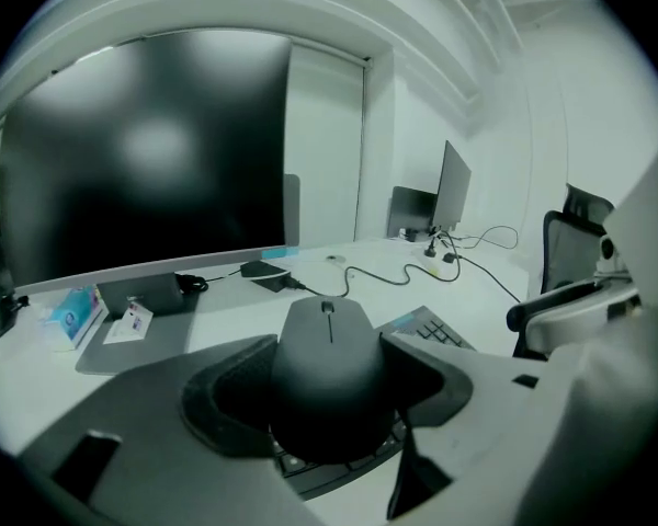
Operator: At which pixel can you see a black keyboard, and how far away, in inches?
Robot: (434, 329), 9 inches
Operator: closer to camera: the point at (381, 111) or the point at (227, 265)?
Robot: the point at (227, 265)
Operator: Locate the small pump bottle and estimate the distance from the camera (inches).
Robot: I can't answer that: there isn't a small pump bottle in the photo.
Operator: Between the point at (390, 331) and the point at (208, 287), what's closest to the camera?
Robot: the point at (390, 331)
